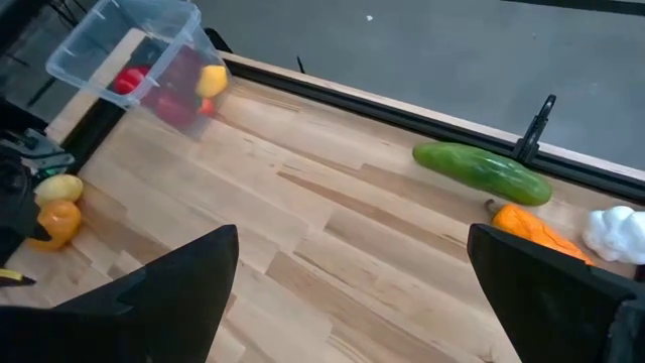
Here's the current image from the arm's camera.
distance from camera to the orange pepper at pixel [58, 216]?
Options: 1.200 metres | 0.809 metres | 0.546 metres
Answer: 0.546 metres
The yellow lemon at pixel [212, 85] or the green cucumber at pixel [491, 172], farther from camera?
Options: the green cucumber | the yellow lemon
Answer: the yellow lemon
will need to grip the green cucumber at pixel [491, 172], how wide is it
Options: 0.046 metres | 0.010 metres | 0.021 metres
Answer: 0.046 metres
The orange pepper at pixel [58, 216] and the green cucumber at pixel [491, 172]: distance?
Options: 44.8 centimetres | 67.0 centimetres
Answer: 67.0 centimetres
